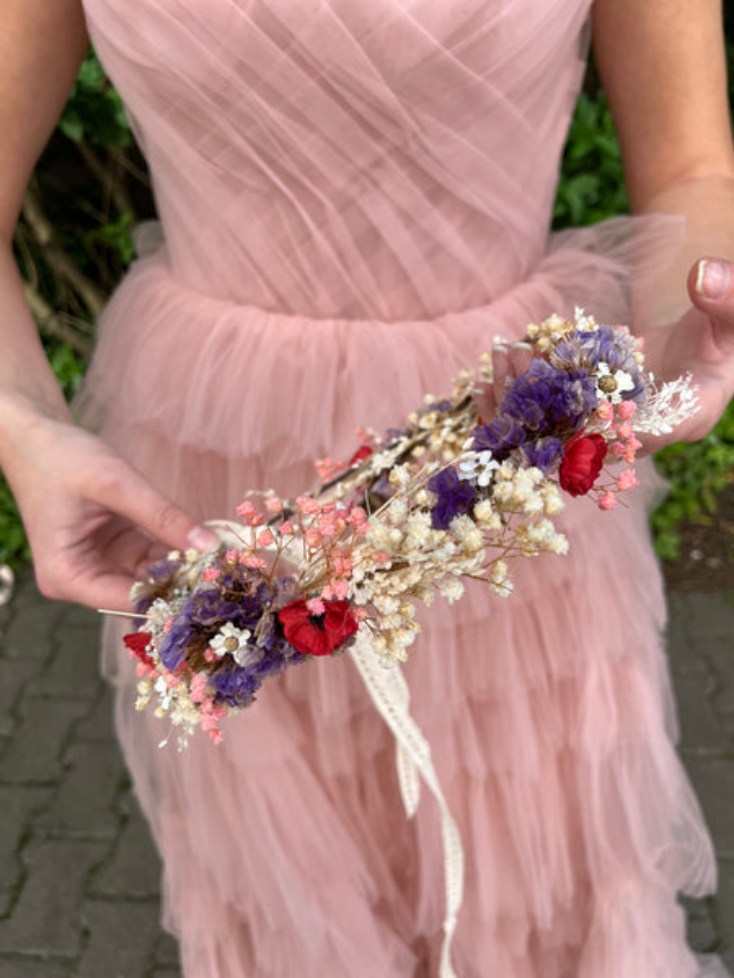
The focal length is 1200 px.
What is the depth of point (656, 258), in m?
0.590
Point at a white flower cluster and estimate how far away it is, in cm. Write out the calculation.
Pixel: (449, 551)
Opposite edges: (356, 603), (553, 483)
Span in pixels = sqrt((553 - 356)**2 + (603 - 483)**2) = 231 px
Physical span ~ 8.1 cm
Depth = focal length * physical span / span in pixels = 1200 * 8.1 / 231 = 42.1 cm
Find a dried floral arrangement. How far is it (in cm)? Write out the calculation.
Pixel: (398, 525)
Opposite edges: (139, 682), (687, 378)
Span in pixels = sqrt((687 - 139)**2 + (682 - 378)**2) = 627 px
Physical span ~ 22.5 cm
Depth = focal length * physical span / span in pixels = 1200 * 22.5 / 627 = 43.1 cm
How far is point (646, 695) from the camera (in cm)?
67.1
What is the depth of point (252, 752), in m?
0.646
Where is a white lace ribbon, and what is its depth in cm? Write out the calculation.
Pixel: (406, 755)
Opposite edges: (240, 524), (455, 977)
Span in pixels = sqrt((455 - 240)**2 + (977 - 524)**2) = 501 px
Physical span ~ 23.1 cm
Depth = focal length * physical span / span in pixels = 1200 * 23.1 / 501 = 55.3 cm
